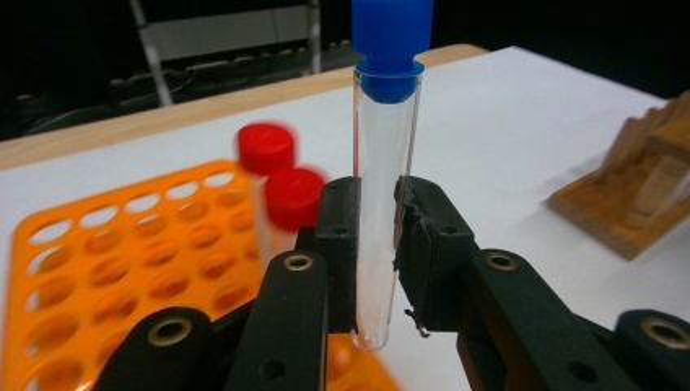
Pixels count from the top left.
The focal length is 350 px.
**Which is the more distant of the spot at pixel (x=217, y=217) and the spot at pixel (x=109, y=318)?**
Of the spot at pixel (x=217, y=217) and the spot at pixel (x=109, y=318), the one sitting further away is the spot at pixel (x=217, y=217).

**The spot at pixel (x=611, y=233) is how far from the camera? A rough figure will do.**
The distance from the camera to the spot at pixel (x=611, y=233) is 25 centimetres.

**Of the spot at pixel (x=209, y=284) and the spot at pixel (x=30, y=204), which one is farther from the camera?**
Of the two, the spot at pixel (x=30, y=204) and the spot at pixel (x=209, y=284), the farther is the spot at pixel (x=30, y=204).

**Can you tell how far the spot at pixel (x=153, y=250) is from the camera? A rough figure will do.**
From where the picture was taken, the spot at pixel (x=153, y=250) is about 18 centimetres away.

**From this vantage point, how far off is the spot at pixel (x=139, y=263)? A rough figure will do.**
Looking through the camera, the spot at pixel (x=139, y=263) is about 17 centimetres away.

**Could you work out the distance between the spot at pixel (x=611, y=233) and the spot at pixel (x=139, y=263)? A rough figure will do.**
Between the spot at pixel (x=611, y=233) and the spot at pixel (x=139, y=263), the distance is 30 centimetres.

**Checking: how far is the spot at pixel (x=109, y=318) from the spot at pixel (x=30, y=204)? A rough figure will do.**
In the real scene, the spot at pixel (x=109, y=318) and the spot at pixel (x=30, y=204) are separated by 19 centimetres, point to point.

